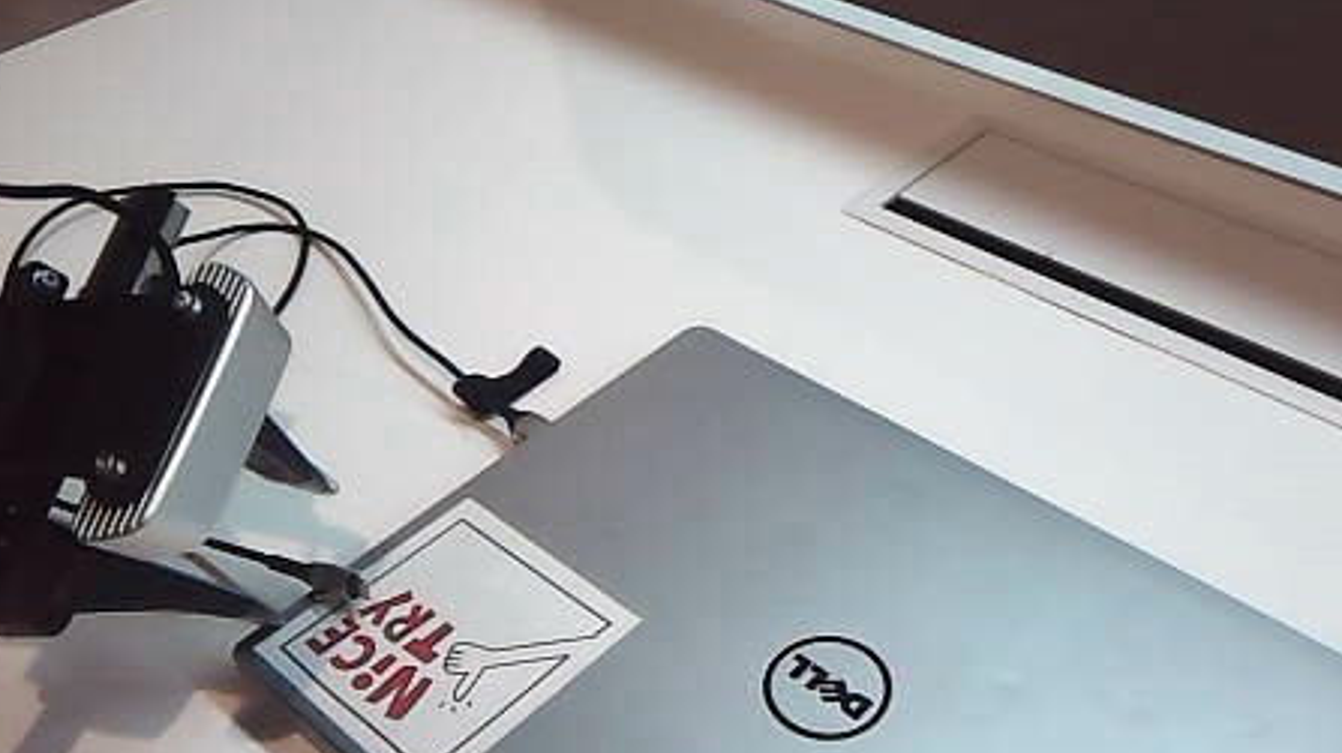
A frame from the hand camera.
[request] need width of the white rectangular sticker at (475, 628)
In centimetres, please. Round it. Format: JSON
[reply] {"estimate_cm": 9}
